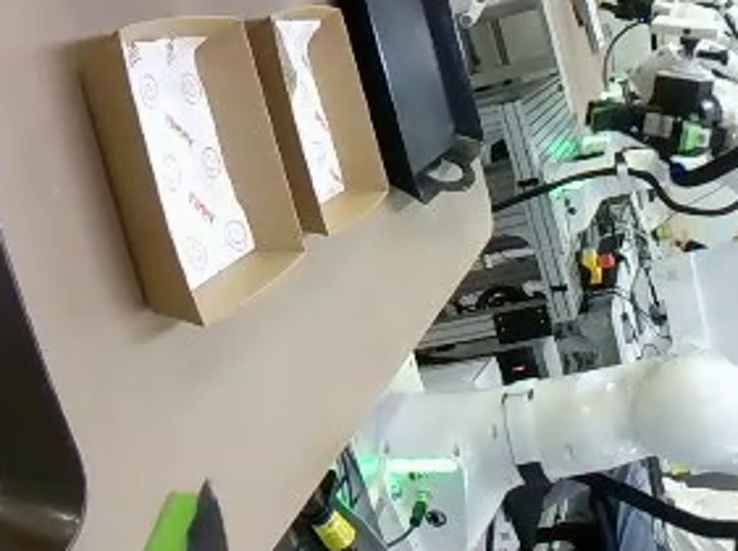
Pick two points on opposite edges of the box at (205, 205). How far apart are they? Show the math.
Physical size ~ 15.6 cm
Endpoints: (155, 22), (234, 307)
Apparent size = sqrt((234 - 155)**2 + (307 - 22)**2) = 296 px
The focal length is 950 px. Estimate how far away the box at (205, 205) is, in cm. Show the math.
Distance from the camera = focal length * physical size / apparent size = 950 * 15.6 / 296 = 50.1 cm
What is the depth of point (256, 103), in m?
0.530
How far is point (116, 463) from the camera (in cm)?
38.2
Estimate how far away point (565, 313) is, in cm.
270.5
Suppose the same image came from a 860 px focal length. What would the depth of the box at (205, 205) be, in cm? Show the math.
Distance from the camera = focal length * physical size / apparent size = 860 * 15.6 / 296 = 45.3 cm
